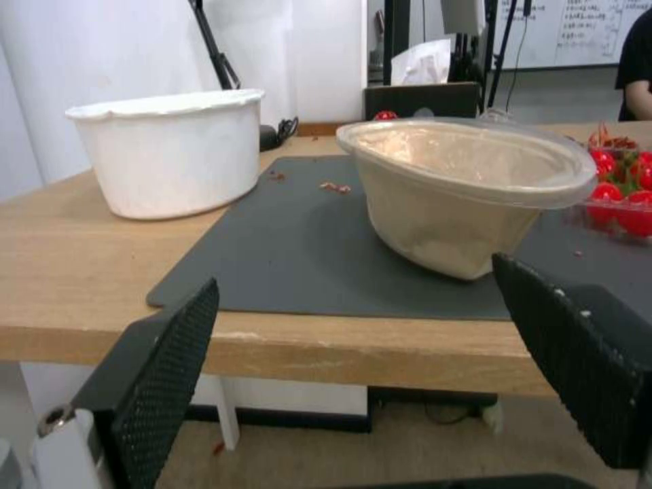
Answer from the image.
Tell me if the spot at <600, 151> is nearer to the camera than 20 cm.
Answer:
no
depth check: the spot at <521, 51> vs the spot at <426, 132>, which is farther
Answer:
the spot at <521, 51>
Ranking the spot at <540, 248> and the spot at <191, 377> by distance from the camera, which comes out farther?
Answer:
the spot at <540, 248>
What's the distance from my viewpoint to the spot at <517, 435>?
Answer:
~110.1 cm
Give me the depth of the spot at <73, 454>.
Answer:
~6.1 cm
